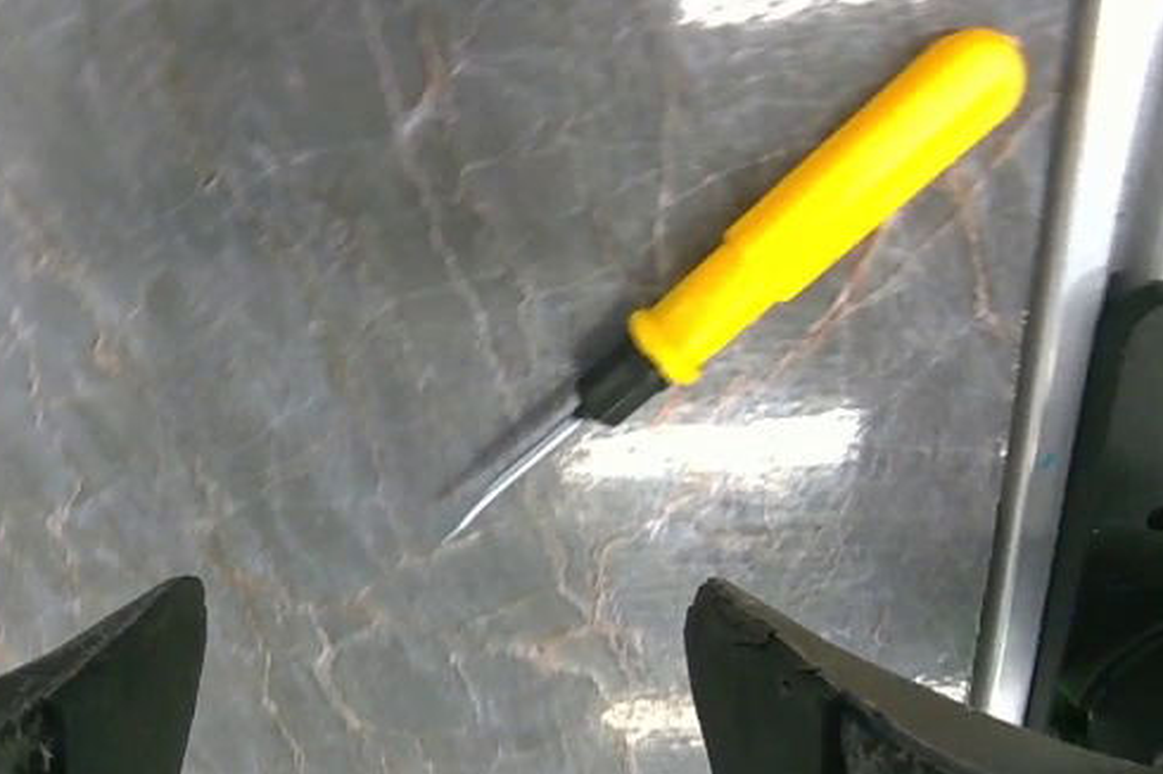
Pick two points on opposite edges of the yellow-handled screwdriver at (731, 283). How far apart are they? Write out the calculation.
True span ≈ 14.4 cm
Edge pixels: (468, 510), (1014, 42)
Span in pixels = √((1014 − 468)² + (510 − 42)²) = 719 px
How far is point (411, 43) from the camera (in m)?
0.18
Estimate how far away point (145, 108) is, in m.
0.20
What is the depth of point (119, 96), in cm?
19.5
